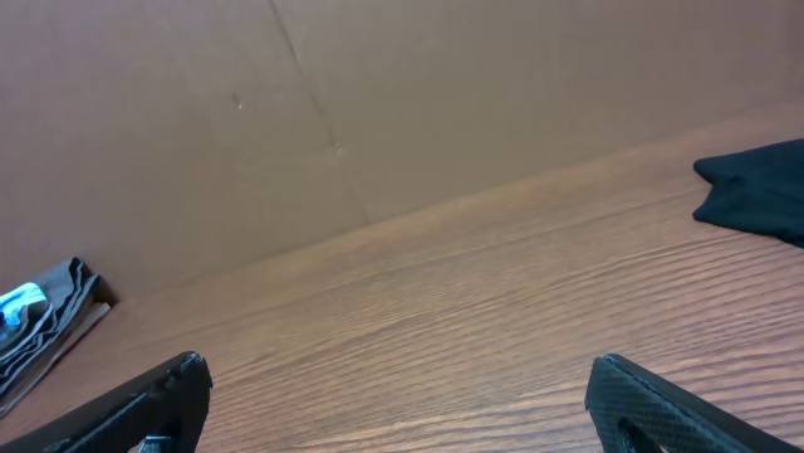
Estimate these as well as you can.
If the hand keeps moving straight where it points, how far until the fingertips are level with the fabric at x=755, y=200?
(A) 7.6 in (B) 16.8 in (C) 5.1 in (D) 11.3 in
(D) 11.3 in
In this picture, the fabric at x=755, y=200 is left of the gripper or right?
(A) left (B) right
(B) right
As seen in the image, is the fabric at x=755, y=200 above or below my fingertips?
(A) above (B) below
(A) above
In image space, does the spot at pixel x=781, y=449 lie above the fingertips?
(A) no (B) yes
(A) no
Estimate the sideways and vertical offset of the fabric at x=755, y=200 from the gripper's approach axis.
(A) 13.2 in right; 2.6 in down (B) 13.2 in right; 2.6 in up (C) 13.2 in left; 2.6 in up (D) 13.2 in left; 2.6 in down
(A) 13.2 in right; 2.6 in down
